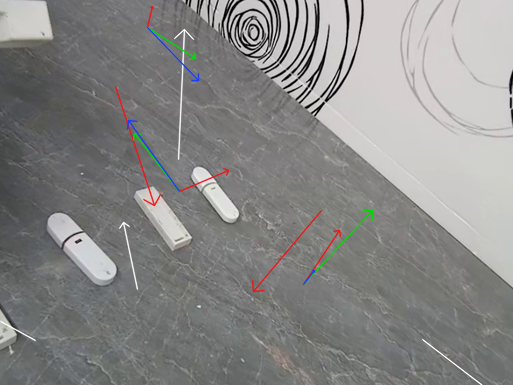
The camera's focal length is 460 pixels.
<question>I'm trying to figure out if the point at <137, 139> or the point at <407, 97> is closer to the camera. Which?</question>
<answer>point at <137, 139></answer>
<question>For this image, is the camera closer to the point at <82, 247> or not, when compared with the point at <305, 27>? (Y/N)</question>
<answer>Y.</answer>
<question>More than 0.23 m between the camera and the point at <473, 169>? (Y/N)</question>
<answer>Y.</answer>
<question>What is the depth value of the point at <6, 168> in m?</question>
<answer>0.332</answer>
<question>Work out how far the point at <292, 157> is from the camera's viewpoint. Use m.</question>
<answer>0.518</answer>
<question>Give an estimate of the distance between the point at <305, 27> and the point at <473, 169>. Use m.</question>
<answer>0.283</answer>
